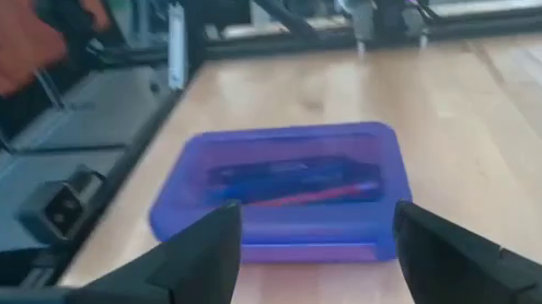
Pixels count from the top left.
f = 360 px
By how much, and which way, is the shut supply box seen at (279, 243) off to the side of the gripper?
Answer:
left 0.018 m
How far is the school supplies from my fingertips?
Answer:
0.246 m
Tell me whether the jaws would still fall short of the shut supply box once pushed 0.25 m along their axis. (yes/no)
Answer:
no
In the wrist cam view, is the shut supply box up or down from where the gripper points, and by how much?
Answer:
down 0.093 m
